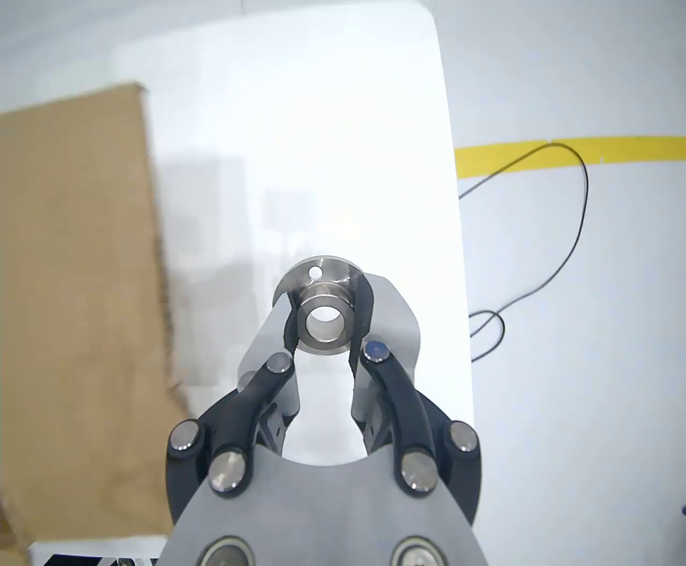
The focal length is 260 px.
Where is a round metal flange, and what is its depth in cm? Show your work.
Position in the image: (318, 282)
Endpoints: (307, 351), (322, 256)
Size in pixels = √((322 - 307)² + (351 - 256)²) = 96 px
Physical size ≈ 5.1 cm
Distance = focal length · physical size / size in pixels = 260 · 5.1 / 96 = 13.8 cm
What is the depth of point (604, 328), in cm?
88.5
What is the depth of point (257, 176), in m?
0.259
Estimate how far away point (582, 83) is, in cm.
83.1
